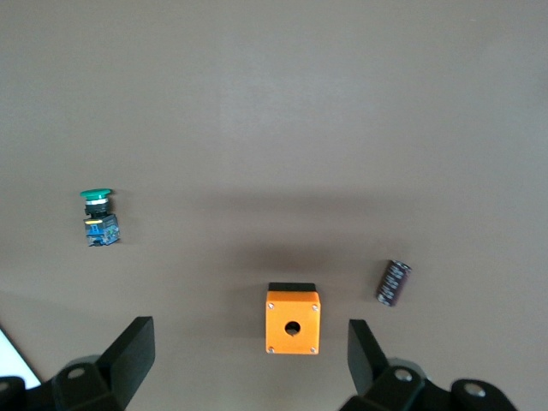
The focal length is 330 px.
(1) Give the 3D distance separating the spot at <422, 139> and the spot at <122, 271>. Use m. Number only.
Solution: 0.480
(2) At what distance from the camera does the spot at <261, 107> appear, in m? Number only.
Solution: 0.452
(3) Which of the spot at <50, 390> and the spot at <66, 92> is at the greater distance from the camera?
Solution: spot at <66, 92>
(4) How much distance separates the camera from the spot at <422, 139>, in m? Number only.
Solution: 0.455
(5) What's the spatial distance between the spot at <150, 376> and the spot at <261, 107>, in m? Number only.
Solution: 0.463
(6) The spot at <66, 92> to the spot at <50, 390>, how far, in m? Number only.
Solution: 0.465
